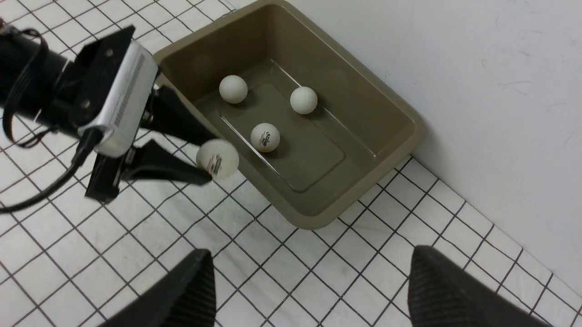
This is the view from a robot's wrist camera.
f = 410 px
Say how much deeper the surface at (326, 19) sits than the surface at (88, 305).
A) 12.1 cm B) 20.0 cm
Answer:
A
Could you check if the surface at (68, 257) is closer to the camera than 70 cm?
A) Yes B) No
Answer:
A
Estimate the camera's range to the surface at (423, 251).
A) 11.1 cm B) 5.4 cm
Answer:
A
